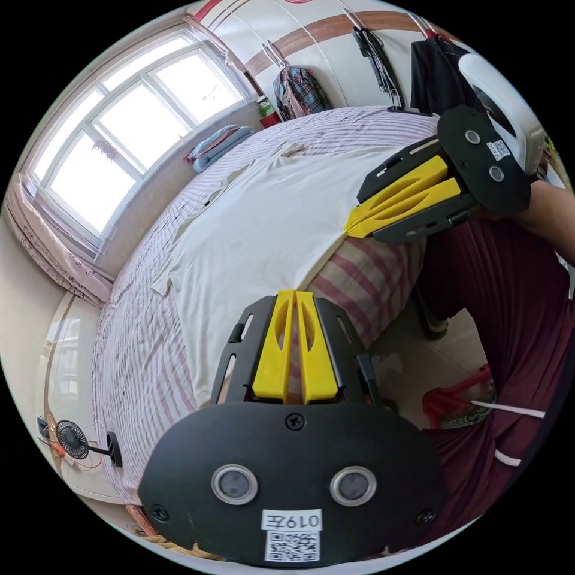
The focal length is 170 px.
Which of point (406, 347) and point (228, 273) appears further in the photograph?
point (406, 347)

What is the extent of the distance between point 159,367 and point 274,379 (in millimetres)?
452

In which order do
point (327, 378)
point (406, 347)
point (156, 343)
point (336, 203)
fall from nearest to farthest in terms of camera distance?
point (327, 378) < point (336, 203) < point (156, 343) < point (406, 347)

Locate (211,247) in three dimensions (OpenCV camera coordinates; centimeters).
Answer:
(-21.3, -12.1, 42.2)

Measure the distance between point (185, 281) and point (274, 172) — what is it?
1.447 ft

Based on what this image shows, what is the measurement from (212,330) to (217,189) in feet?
2.337

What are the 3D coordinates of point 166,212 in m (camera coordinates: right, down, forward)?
(-1.317, -0.846, 1.403)

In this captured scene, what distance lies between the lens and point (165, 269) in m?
0.601

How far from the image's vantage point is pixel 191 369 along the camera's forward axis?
260 millimetres

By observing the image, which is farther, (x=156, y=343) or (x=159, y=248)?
(x=159, y=248)

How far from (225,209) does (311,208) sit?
0.358m

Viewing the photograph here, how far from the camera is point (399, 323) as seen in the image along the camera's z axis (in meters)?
0.715

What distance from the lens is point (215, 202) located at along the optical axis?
1.995 feet

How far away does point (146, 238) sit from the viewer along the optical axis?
1.477 m

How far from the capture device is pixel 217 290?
1.058ft

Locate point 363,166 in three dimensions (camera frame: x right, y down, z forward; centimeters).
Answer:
(15.2, -26.2, 27.5)

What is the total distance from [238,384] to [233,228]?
1.373 feet

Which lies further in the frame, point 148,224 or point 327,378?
point 148,224

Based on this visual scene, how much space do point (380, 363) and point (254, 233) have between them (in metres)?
0.750

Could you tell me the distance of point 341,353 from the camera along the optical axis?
0.251 feet

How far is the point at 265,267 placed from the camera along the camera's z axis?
27.4 centimetres

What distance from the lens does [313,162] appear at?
38.5cm

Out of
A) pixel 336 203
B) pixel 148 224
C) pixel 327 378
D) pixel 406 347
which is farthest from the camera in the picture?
pixel 148 224
